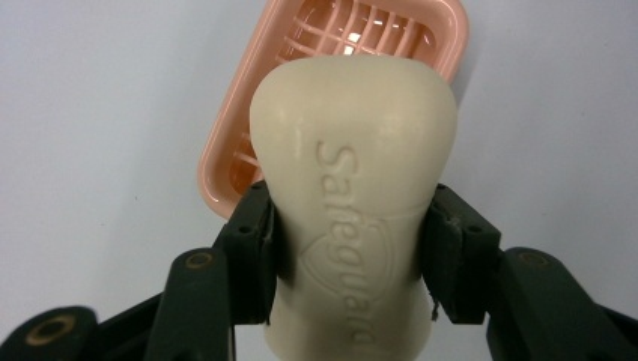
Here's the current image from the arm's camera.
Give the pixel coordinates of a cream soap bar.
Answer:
(354, 203)
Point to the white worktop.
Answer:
(91, 151)
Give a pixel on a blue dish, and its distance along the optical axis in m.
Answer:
I'd need a view that shows the blue dish, and this one doesn't.
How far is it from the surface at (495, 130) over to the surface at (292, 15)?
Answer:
Looks like 0.108 m.
